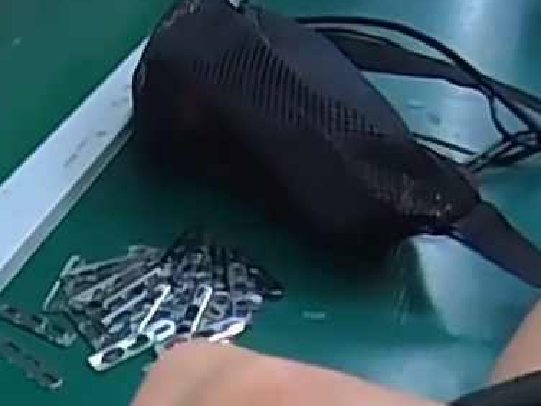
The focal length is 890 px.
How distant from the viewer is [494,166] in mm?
554

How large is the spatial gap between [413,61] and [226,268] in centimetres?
22.0

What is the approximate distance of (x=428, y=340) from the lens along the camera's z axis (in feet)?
1.43

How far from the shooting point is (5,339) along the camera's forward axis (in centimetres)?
40.4

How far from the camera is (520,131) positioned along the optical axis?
0.53m

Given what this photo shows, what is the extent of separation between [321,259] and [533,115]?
187 millimetres

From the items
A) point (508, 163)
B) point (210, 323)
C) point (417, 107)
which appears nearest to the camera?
point (210, 323)

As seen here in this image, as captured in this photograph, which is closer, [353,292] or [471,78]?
[353,292]

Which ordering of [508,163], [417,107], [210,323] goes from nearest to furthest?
[210,323]
[508,163]
[417,107]

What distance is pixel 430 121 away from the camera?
61.6cm

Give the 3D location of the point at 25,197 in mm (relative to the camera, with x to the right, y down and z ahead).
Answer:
(-140, -3, 501)

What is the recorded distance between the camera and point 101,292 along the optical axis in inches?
17.14

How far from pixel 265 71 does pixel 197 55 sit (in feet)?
0.23

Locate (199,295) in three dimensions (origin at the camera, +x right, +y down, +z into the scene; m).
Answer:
(-0.035, 0.045, 0.436)

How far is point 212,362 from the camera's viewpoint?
0.14 meters

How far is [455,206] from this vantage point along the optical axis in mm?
430

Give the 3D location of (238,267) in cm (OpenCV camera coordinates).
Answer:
(-1.6, 3.2, 45.1)

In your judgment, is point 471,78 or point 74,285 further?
point 471,78

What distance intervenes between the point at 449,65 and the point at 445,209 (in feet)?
0.56

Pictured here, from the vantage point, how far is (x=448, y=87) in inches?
24.01

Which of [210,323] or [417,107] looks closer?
[210,323]
